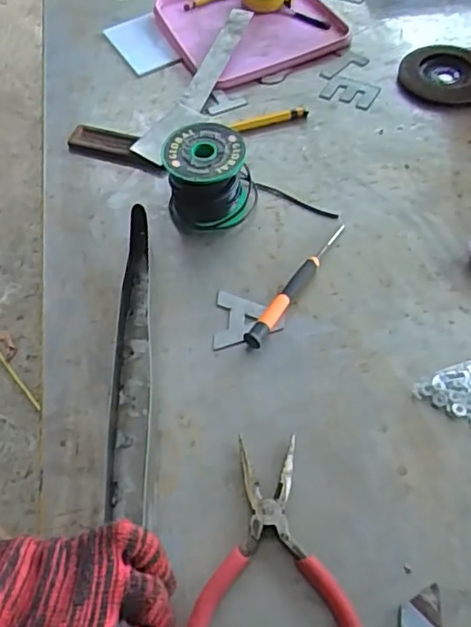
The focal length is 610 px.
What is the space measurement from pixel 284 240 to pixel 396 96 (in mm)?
237

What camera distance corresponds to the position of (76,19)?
2.417ft

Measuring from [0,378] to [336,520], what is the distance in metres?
1.073

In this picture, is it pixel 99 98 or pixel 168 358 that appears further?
pixel 99 98

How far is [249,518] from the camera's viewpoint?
1.306ft

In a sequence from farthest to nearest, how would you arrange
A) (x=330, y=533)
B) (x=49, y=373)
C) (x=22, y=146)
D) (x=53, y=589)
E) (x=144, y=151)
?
1. (x=22, y=146)
2. (x=144, y=151)
3. (x=49, y=373)
4. (x=330, y=533)
5. (x=53, y=589)

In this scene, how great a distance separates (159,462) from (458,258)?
292 mm

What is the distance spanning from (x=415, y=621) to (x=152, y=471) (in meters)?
0.179

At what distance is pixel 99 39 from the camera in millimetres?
695

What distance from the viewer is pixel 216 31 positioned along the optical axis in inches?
27.36

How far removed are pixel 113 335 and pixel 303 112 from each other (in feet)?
1.023

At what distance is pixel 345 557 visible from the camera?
0.389 metres

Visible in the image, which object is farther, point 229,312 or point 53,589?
point 229,312

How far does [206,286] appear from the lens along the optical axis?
503 mm

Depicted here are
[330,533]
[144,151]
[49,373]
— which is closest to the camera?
[330,533]

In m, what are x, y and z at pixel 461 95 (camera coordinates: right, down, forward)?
(0.235, -0.228, 0.631)

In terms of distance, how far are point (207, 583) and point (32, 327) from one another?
111.8 centimetres

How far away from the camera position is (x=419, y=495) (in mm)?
411

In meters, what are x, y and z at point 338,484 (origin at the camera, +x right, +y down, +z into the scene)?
(0.066, 0.110, 0.412)

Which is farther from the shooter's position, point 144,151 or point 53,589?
point 144,151

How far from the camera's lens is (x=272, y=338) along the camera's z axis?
1.573ft

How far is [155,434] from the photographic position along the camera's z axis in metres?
0.437

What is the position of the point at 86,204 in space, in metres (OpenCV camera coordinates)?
(-0.141, -0.103, 0.565)
